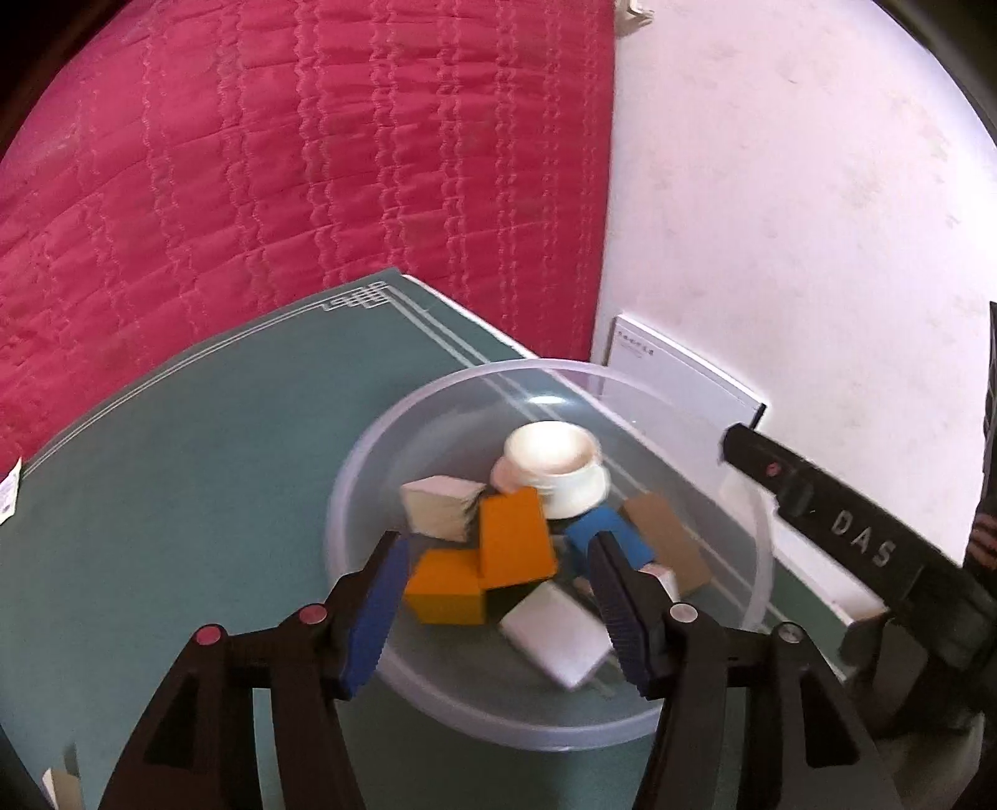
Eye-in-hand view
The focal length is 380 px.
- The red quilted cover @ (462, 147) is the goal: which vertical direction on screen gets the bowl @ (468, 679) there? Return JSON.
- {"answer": "up"}
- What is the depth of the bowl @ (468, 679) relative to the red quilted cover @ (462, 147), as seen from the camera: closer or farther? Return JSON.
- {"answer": "closer"}
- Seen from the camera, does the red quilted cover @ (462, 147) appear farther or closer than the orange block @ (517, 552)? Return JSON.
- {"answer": "farther"}
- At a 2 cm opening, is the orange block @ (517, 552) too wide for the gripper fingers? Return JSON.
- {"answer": true}
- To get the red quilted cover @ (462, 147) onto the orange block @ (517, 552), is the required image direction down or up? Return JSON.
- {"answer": "down"}
